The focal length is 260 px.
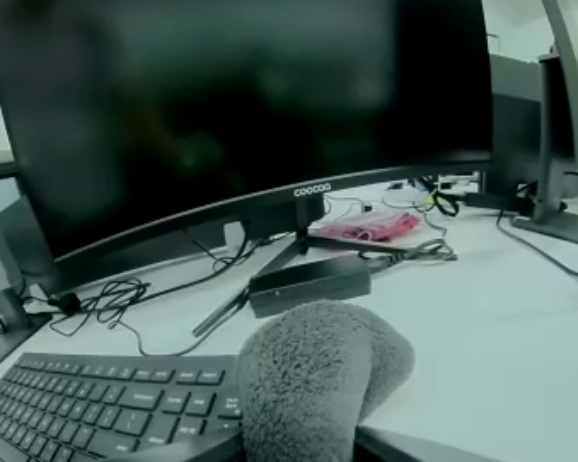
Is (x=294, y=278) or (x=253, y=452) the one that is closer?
(x=253, y=452)

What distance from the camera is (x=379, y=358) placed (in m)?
0.087

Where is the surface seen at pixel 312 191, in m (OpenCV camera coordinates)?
(0.027, -0.045, 0.301)

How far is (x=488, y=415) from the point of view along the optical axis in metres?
0.100

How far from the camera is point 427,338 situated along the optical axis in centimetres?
17.7

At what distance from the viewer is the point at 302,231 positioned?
1.275 feet

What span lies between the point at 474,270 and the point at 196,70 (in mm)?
368

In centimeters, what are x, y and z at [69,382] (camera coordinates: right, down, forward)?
(-20.2, 12.0, 16.5)

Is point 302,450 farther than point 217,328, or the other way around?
point 217,328

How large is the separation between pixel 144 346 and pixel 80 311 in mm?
261

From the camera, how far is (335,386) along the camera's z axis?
0.071m

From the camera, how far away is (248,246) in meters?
0.498

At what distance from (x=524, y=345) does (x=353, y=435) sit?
181 millimetres

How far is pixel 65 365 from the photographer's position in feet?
0.617

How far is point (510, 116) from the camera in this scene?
45.0 cm

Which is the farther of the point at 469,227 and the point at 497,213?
the point at 497,213

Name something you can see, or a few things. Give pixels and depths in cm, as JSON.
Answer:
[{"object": "keyboard", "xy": [87, 401], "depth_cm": 14.3}, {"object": "dark fluffy cloth", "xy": [306, 377], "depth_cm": 7.3}]

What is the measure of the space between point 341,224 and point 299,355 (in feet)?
1.124
